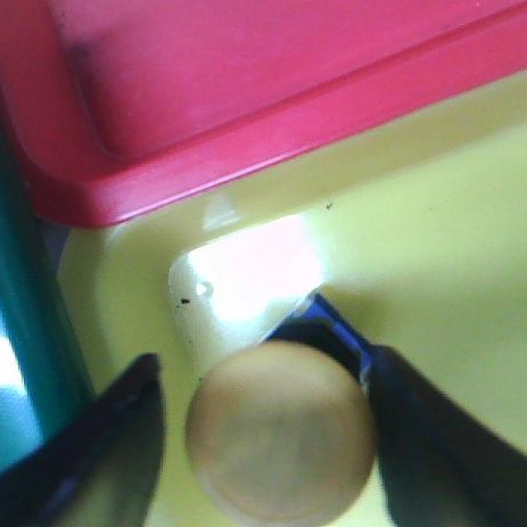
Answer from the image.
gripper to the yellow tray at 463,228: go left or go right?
right
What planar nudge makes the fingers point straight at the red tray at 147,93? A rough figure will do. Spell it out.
left by four centimetres; up by five centimetres
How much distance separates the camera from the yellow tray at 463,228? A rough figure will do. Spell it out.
eighteen centimetres
